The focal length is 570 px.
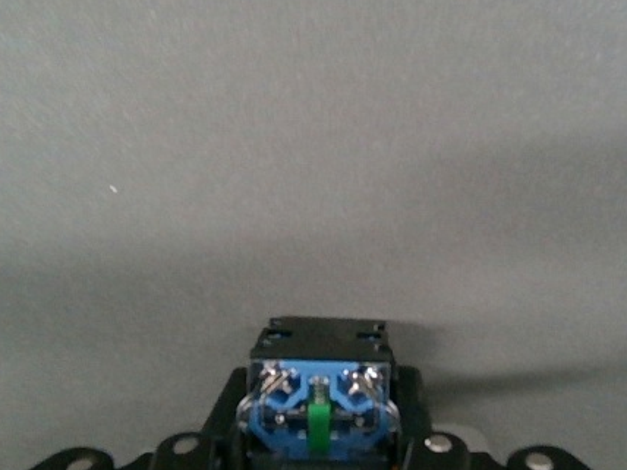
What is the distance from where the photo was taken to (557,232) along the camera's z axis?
0.146 m

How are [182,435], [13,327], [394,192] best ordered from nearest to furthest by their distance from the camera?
1. [182,435]
2. [394,192]
3. [13,327]

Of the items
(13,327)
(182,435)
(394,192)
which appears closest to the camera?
(182,435)

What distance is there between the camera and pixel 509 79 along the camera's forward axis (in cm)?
14.0

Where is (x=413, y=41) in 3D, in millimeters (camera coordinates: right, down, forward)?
(26, -50, 142)

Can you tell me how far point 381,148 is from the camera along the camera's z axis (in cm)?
14.8

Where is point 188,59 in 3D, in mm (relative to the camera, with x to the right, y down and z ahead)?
(-33, -47, 150)

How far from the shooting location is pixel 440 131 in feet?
0.477

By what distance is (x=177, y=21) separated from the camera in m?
0.149

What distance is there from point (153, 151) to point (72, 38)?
0.037 metres

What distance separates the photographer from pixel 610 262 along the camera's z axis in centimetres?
14.6

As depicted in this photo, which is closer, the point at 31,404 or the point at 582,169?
the point at 582,169

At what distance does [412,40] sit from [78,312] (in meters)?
0.121

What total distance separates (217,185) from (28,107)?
0.186 ft

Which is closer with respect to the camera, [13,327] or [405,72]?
[405,72]

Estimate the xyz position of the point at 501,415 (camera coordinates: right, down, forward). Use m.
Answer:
(0.053, 0.051, 0.158)

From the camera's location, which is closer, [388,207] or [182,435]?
[182,435]

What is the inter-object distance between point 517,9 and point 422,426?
104 millimetres

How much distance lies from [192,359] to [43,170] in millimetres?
68

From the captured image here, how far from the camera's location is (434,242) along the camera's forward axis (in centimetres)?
15.1

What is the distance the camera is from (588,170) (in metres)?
0.142

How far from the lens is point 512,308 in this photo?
152 mm

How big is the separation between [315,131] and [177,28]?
0.045 meters
